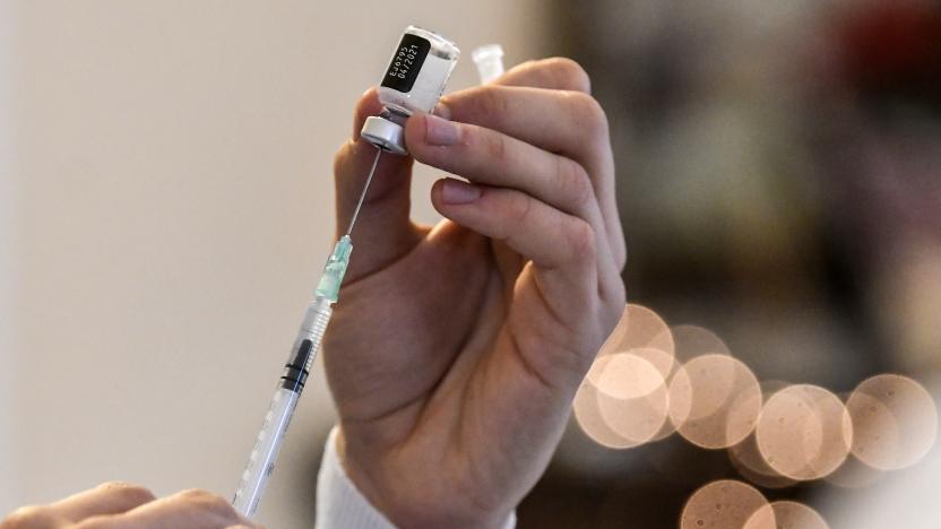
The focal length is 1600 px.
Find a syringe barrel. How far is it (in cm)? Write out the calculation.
Location: (282, 407)
Edge pixels: (243, 513), (325, 298)
Apparent size = sqrt((325 - 243)^2 + (513 - 298)^2) = 230 px
Real size ≈ 6.0 cm
Depth = focal length * real size / apparent size = 1600 * 6.0 / 230 = 41.7 cm
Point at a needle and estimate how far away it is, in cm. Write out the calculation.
Location: (364, 192)
Edge pixels: (347, 234), (380, 149)
Apparent size = sqrt((380 - 347)^2 + (234 - 149)^2) = 91 px
Real size ≈ 2.5 cm
Depth = focal length * real size / apparent size = 1600 * 2.5 / 91 = 44.0 cm
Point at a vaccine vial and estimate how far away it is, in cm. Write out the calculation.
Location: (411, 85)
Edge pixels: (378, 147), (438, 35)
Apparent size = sqrt((438 - 378)^2 + (147 - 35)^2) = 127 px
Real size ≈ 3.2 cm
Depth = focal length * real size / apparent size = 1600 * 3.2 / 127 = 40.3 cm
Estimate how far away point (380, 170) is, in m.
0.460
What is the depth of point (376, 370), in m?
0.496
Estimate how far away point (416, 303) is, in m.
0.495
